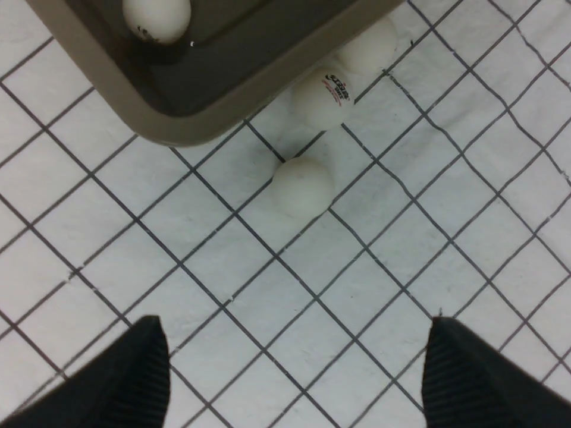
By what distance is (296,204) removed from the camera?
12.79 inches

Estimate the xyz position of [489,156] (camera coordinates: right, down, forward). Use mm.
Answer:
(143, -41, 377)

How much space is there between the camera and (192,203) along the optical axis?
0.342 m

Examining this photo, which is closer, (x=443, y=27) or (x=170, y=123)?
(x=170, y=123)

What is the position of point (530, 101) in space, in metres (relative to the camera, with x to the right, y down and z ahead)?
(0.174, -0.080, 0.384)

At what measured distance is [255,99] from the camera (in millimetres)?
261

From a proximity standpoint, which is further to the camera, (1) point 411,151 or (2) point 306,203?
(1) point 411,151

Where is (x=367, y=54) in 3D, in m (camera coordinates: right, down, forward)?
(0.051, -0.099, 0.335)

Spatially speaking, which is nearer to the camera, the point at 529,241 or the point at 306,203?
the point at 306,203

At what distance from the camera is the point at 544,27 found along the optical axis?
1.276 ft

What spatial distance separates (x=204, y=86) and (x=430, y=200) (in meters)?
0.169

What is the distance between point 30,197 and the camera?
32.7 centimetres

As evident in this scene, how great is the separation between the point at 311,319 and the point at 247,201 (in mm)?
88

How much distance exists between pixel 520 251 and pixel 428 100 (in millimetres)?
124

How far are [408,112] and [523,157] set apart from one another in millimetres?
90

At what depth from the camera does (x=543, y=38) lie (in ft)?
1.274

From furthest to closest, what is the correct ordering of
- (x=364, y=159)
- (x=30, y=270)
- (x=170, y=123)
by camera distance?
1. (x=364, y=159)
2. (x=30, y=270)
3. (x=170, y=123)

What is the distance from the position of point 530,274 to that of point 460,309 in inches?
2.28

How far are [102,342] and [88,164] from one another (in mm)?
110

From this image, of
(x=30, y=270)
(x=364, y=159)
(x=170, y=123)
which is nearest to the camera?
(x=170, y=123)

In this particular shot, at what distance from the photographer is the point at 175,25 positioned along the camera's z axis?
31.7 cm

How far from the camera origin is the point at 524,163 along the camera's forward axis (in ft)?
1.250

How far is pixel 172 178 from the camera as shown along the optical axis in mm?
341
